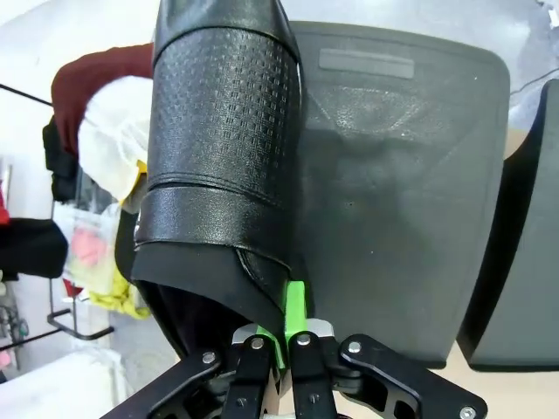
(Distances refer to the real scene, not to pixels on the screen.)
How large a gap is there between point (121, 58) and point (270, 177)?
1.907ft

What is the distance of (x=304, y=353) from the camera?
9.7cm

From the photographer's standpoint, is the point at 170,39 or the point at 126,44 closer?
the point at 170,39

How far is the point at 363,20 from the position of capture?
113.4cm

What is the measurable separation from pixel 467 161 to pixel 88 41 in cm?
209.6

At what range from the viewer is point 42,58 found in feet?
5.163

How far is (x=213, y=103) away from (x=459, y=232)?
181 millimetres

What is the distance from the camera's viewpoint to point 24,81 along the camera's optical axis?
1608 millimetres

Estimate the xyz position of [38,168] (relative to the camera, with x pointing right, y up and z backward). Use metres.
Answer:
(-1.498, 0.283, -1.552)

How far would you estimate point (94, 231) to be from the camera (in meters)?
1.176

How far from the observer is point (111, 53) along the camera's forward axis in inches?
20.67

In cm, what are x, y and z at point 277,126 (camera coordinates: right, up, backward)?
(-0.1, 3.7, -13.1)

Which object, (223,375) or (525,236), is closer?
(223,375)

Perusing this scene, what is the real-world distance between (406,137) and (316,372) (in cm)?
16.0

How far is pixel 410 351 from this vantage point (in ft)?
0.738

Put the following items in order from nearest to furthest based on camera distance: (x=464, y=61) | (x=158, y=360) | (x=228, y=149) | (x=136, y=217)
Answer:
(x=228, y=149) → (x=464, y=61) → (x=136, y=217) → (x=158, y=360)

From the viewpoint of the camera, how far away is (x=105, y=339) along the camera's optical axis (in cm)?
139.1

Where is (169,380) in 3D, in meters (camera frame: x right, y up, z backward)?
(-0.037, -0.055, -0.091)

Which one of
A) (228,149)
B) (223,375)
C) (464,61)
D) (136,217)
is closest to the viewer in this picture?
(223,375)

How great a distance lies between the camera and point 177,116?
0.390ft

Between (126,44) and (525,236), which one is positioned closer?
(525,236)

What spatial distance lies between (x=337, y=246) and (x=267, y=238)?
10.8 cm

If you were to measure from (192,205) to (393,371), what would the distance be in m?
0.089
